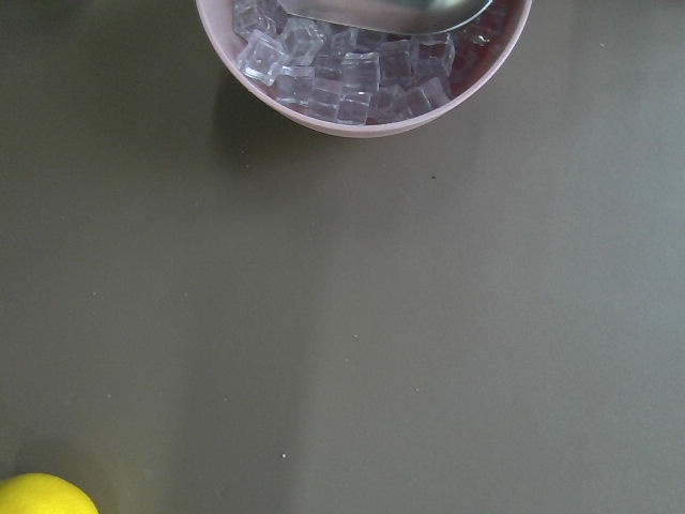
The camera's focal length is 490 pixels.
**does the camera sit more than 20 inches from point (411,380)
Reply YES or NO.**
NO

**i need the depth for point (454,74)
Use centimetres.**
31.4 centimetres

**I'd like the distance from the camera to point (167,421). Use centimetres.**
36.5 centimetres

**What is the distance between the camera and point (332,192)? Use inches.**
14.6 inches

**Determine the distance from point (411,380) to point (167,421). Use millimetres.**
182 millimetres

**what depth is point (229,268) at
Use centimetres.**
37.0 centimetres

